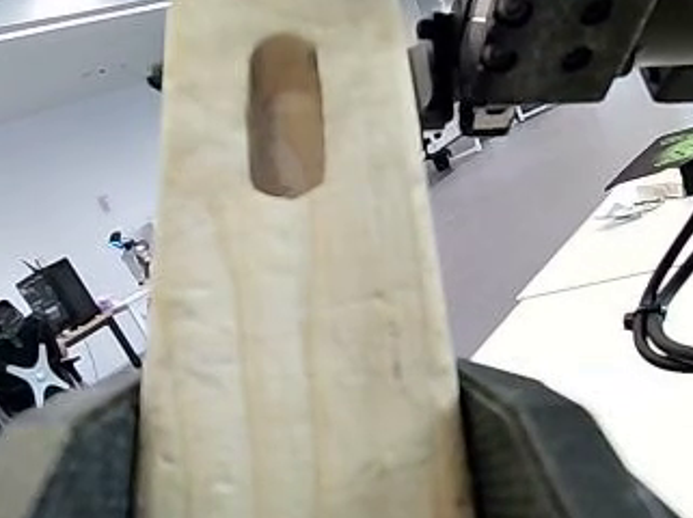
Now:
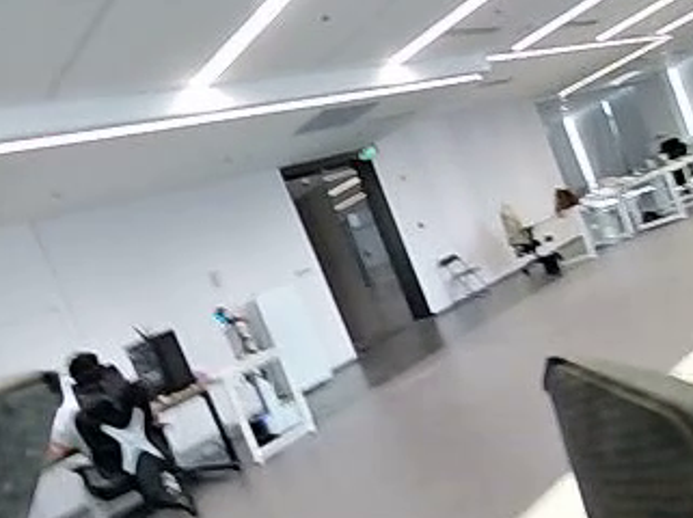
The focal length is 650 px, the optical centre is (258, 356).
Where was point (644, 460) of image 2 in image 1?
on the gripper
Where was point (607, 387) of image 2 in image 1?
on the gripper
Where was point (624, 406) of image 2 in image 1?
on the gripper
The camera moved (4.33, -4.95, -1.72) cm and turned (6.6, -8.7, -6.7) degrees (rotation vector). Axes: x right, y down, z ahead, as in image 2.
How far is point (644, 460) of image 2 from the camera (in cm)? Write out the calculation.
Same point in image 1: it moves with the camera, so can't triangulate
Depth ≈ 7.1 cm
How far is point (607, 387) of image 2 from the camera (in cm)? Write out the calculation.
Same point in image 1: it moves with the camera, so can't triangulate
Depth ≈ 7.8 cm
